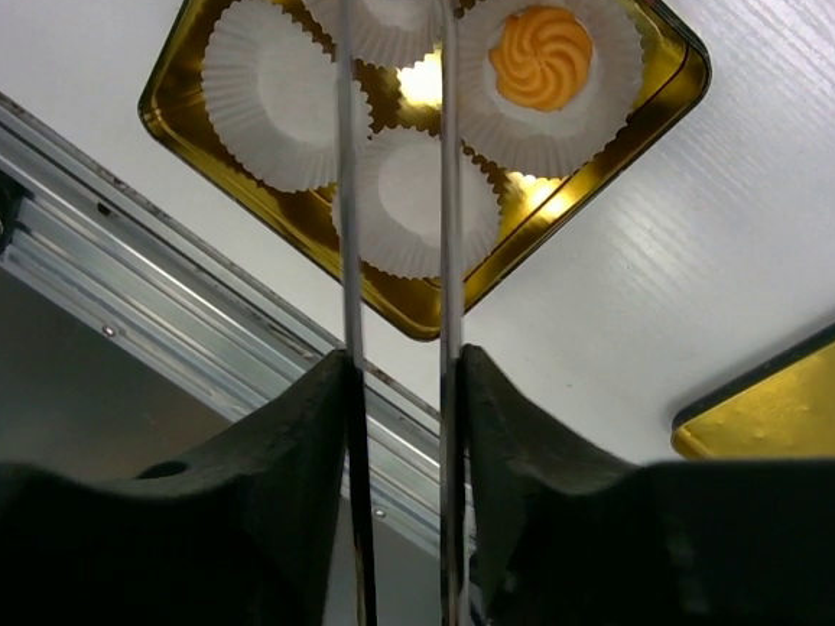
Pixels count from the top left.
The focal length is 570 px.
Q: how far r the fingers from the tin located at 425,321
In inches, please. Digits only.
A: 5.1
